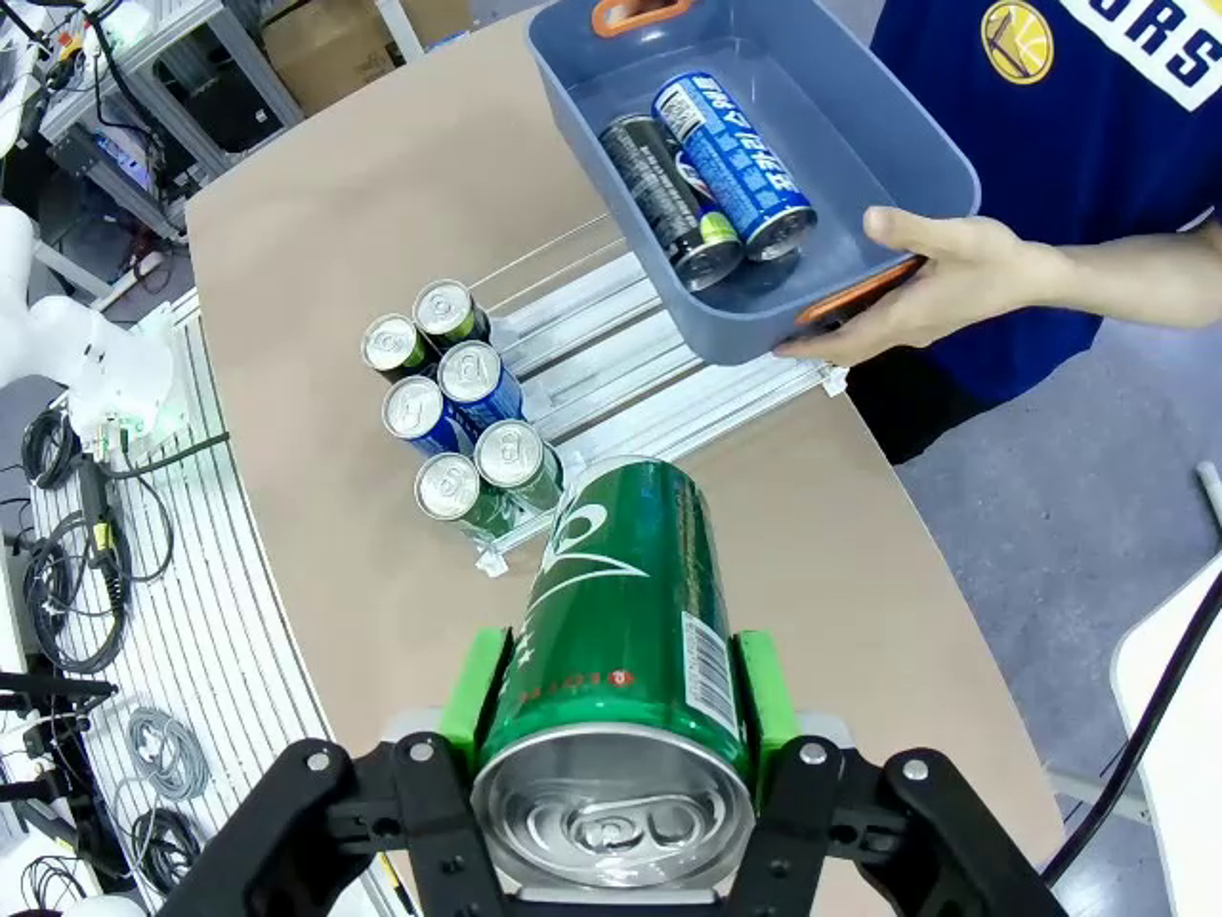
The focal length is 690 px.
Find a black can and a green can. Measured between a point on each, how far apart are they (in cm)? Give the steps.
Black can: pixel (697, 237), depth ≈ 37.4 cm
Green can: pixel (613, 774), depth ≈ 10.0 cm
Difference across the image ≈ 18.7 cm
Depth difference = 37.4 - 10.0 = 27.4 cm
Straight-line distance = √(difference across the image² + depth difference²) = √(18.7² + 27.4²) = 33.2 cm
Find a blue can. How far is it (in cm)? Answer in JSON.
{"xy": [753, 186], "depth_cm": 37.3}
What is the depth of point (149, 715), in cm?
76.7
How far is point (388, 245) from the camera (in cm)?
73.5
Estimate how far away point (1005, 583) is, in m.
1.419
